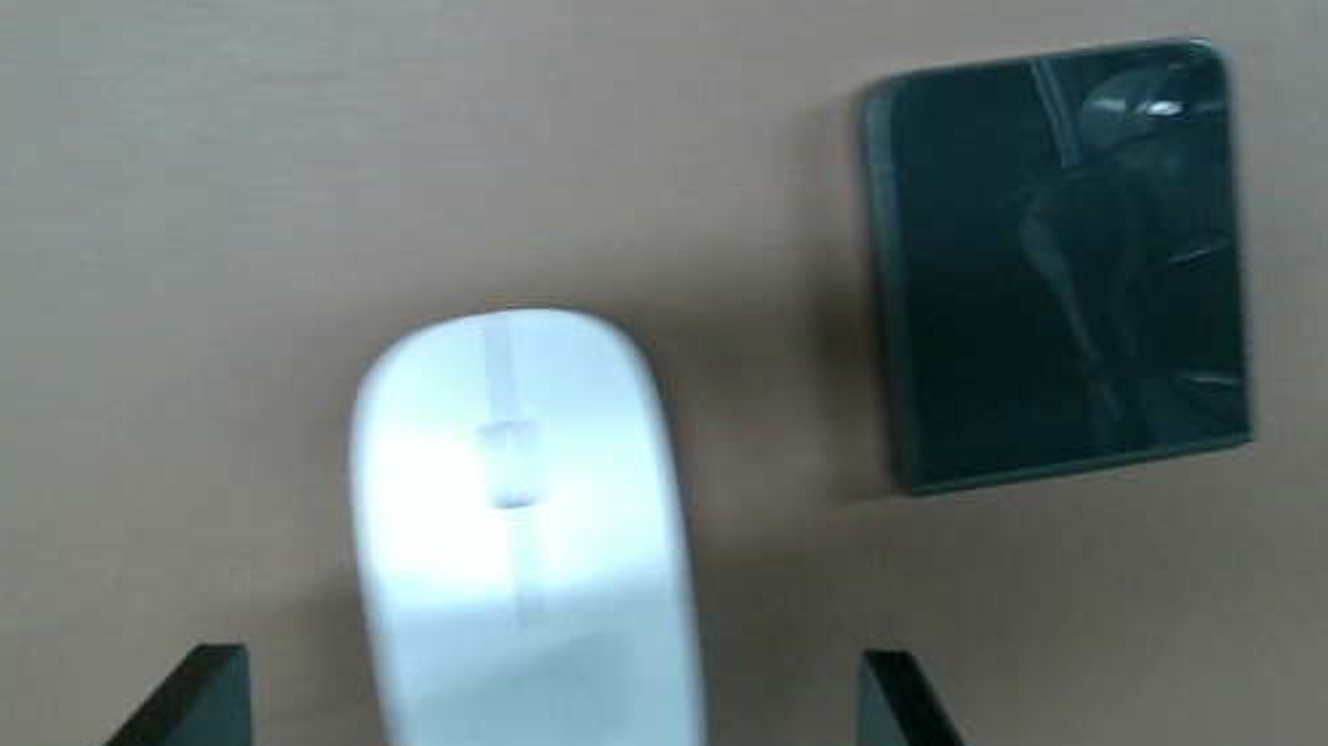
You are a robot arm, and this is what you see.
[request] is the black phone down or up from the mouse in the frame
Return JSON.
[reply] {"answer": "up"}
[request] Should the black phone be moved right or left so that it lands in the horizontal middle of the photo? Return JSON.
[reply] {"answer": "left"}
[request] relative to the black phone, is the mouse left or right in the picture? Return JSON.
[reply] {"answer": "left"}
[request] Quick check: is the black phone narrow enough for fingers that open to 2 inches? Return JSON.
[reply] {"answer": false}
